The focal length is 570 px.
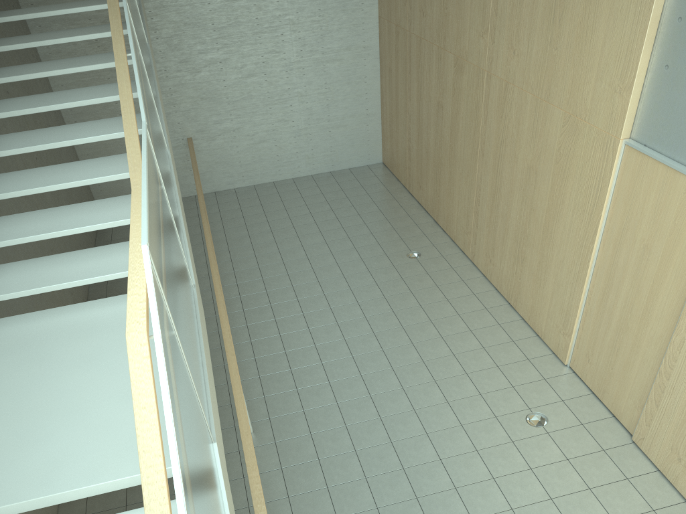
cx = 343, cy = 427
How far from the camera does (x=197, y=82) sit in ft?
26.9

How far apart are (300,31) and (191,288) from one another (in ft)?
21.5

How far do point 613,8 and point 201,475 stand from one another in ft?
13.7

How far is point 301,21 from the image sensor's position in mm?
8021

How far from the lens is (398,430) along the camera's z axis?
5.01 meters

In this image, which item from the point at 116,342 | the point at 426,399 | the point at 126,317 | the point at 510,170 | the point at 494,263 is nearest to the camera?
the point at 126,317

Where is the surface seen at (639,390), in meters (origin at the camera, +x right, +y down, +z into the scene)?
(2.35, -0.29, 4.52)

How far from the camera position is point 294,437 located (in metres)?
5.05

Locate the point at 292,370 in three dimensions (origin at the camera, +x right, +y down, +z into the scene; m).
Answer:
(-0.51, -0.57, 5.74)

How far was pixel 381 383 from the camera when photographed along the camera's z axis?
18.0 ft

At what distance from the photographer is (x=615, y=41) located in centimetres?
388

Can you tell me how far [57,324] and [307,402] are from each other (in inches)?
90.1

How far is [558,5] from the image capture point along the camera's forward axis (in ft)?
14.3

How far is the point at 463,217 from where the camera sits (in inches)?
274

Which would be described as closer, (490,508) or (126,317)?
(126,317)

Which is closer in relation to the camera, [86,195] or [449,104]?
[449,104]

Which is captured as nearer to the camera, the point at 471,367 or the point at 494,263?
the point at 471,367

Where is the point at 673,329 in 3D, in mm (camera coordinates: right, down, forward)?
(2327, -688, 4006)

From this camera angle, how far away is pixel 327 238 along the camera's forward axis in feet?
25.5

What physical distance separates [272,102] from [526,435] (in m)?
6.78

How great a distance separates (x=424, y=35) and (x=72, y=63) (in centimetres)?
408

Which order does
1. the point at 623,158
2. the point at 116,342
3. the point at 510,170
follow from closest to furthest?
the point at 116,342, the point at 623,158, the point at 510,170

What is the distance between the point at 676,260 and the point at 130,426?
3.64 metres
